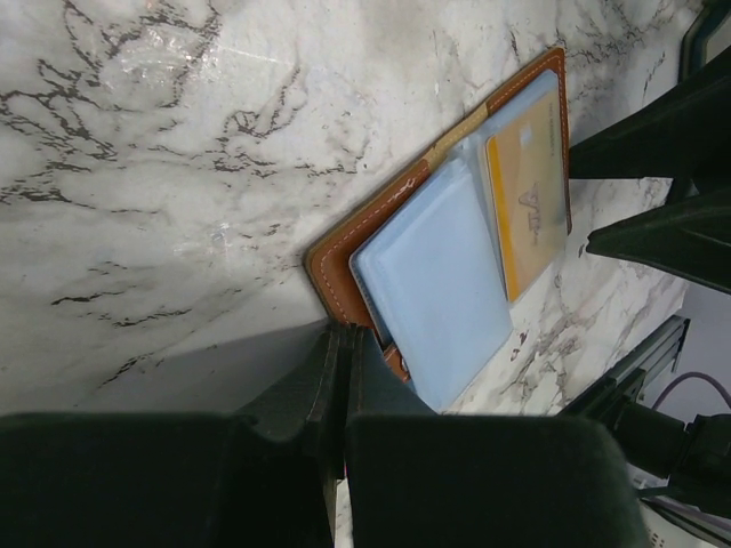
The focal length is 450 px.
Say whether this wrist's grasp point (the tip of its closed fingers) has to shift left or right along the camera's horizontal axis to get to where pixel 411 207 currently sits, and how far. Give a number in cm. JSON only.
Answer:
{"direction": "right", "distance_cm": 2.1}

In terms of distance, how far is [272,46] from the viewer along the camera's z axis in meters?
0.11

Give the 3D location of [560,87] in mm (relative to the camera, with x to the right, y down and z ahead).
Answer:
(87, -88, 203)

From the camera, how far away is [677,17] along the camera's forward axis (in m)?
0.31

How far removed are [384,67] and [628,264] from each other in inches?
13.53

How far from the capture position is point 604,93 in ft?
0.85

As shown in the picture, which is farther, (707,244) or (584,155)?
(584,155)

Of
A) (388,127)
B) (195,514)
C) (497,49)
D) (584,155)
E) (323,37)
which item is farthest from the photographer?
(584,155)

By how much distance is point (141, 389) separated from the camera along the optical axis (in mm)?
111

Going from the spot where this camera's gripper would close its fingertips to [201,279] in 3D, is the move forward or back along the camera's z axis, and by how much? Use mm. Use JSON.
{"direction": "back", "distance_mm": 35}

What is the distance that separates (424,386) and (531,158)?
10.8cm

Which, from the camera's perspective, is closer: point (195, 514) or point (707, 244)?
point (195, 514)

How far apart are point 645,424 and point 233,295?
1.563ft

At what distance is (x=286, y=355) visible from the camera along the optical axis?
14.1cm

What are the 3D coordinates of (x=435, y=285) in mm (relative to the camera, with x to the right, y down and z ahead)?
(24, 2, 162)

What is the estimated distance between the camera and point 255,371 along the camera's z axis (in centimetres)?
13.4

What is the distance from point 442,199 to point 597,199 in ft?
0.63

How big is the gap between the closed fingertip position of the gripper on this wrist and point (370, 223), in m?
0.04

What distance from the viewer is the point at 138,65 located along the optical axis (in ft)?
0.30

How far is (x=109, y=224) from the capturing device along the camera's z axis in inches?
3.78

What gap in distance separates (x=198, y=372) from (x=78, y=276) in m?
0.04

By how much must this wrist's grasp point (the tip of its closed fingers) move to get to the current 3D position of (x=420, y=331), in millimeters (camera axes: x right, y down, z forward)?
(25, 0, 12)

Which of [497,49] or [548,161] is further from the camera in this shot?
[548,161]

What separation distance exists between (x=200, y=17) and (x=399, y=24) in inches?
2.55

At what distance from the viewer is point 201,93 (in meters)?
0.10

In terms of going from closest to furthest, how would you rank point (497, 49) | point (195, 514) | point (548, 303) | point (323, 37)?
point (195, 514)
point (323, 37)
point (497, 49)
point (548, 303)

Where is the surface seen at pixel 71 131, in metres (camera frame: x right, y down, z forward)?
(-0.058, -0.029, 0.087)
